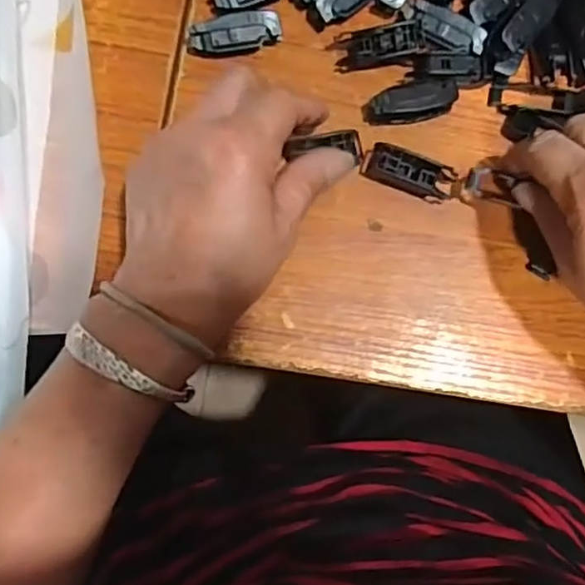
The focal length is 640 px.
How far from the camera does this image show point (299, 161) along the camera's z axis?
1.020 ft

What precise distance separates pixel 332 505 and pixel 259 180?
21.5cm

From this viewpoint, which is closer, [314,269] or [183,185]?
[183,185]

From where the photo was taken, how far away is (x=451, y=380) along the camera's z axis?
0.344 m

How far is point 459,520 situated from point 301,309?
152 mm

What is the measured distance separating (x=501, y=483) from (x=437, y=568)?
14.5cm

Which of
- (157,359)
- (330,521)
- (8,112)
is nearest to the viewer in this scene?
(157,359)

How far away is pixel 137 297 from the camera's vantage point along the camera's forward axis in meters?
0.279

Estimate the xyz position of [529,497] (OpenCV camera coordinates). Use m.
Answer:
(0.160, 0.138, 0.412)

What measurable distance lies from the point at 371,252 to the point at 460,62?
11.7 centimetres

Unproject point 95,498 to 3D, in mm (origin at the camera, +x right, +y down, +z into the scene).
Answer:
(-87, 92, 291)

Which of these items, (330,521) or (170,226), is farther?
(330,521)

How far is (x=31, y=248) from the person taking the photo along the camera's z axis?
34.8 cm

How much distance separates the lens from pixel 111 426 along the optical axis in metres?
0.279

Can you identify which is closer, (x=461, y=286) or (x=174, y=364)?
(x=174, y=364)

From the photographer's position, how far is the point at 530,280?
350 millimetres

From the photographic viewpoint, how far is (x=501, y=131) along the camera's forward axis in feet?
1.179

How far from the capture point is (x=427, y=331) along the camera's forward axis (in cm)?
34.7

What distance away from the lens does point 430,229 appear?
353mm

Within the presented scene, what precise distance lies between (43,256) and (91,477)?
0.412 ft

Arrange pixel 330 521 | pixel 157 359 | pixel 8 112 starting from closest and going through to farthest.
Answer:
pixel 157 359 → pixel 8 112 → pixel 330 521

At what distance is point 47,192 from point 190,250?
0.403ft

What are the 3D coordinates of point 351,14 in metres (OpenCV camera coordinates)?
(0.034, -0.156, 0.360)
